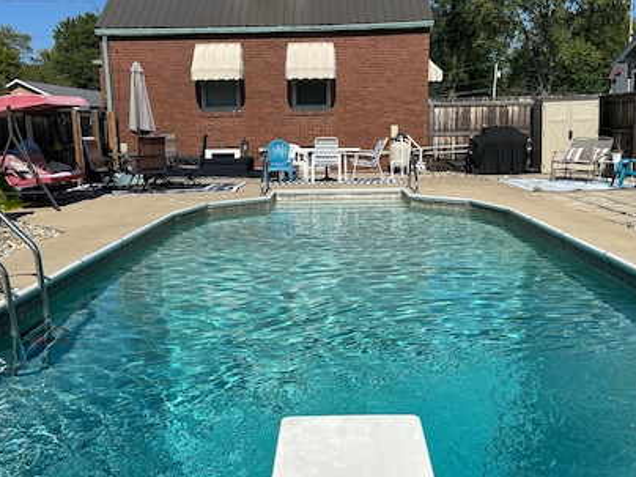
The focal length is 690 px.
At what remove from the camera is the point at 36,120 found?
15829 mm

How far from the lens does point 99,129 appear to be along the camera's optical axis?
18.7 metres

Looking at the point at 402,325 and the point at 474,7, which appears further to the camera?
the point at 474,7

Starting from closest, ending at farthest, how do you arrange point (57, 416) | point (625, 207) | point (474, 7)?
point (57, 416), point (625, 207), point (474, 7)

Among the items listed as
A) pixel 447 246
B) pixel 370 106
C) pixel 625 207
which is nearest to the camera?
pixel 447 246

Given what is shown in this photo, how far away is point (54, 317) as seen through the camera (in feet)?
21.9

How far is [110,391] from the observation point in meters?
5.04

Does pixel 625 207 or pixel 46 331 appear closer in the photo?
pixel 46 331

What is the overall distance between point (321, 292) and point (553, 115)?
41.3 ft

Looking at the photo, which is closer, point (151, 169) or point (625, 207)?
point (625, 207)

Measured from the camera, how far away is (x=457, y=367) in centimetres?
540

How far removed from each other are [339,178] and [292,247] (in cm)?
748

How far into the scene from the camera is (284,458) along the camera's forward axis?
2.41 metres

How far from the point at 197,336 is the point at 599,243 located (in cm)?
512

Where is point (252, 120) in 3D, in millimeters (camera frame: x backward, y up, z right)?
(-19397, 3308, -1830)

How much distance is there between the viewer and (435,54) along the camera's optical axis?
59.2 metres

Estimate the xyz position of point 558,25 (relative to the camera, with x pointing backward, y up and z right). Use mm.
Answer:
(-56592, 17376, 19648)

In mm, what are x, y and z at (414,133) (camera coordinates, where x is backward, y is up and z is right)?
(-19276, 2941, 2705)

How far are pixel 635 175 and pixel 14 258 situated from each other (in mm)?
11795

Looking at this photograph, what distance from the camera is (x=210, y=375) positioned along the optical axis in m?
5.35

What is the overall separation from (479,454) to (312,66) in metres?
15.8

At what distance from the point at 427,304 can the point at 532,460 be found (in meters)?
3.12

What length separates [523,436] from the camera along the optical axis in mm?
4274
